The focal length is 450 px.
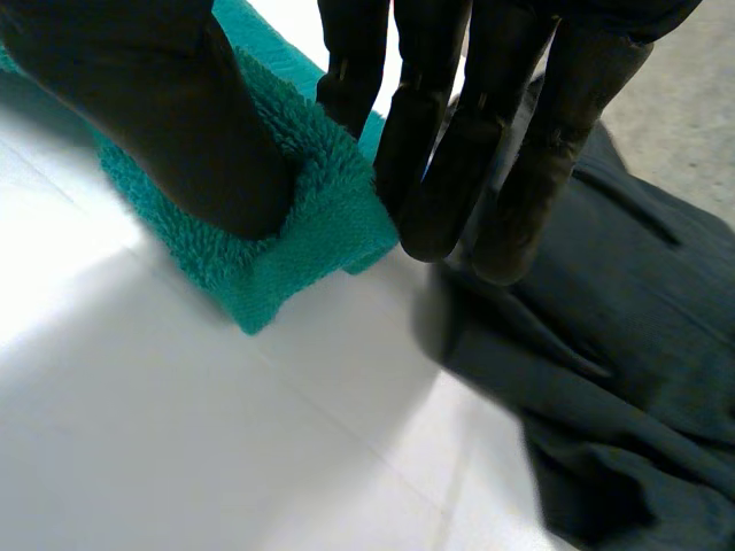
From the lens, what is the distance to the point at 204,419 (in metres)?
0.106

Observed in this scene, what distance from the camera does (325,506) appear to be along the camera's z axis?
108 mm

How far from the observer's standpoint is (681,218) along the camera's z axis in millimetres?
158

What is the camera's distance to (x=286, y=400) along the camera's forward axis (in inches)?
4.76

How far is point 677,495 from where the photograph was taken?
12.6cm

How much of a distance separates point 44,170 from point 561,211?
0.491 ft

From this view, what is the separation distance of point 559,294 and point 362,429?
6.9 centimetres

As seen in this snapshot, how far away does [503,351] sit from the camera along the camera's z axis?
155 millimetres

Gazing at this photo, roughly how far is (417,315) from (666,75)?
0.505 metres

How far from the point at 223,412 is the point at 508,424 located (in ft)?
0.331

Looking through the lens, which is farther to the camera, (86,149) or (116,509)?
(86,149)

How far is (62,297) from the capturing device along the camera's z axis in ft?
0.350

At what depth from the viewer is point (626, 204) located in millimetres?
149

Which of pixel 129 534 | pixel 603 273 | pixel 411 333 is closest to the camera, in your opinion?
pixel 129 534

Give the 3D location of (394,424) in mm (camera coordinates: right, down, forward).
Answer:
(9, 45, 135)

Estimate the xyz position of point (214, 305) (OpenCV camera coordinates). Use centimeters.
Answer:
(-4.2, 1.0, 12.7)

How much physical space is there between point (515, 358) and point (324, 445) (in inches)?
2.87

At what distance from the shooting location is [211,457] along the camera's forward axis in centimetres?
10.2

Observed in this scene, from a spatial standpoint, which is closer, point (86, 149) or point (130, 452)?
point (130, 452)

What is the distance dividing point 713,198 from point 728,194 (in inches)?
0.55

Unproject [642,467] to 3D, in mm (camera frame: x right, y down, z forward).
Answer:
(80, 57, 129)

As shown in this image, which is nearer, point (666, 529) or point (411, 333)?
point (666, 529)

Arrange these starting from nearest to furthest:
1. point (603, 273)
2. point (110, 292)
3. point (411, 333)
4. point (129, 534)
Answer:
point (129, 534) → point (110, 292) → point (603, 273) → point (411, 333)
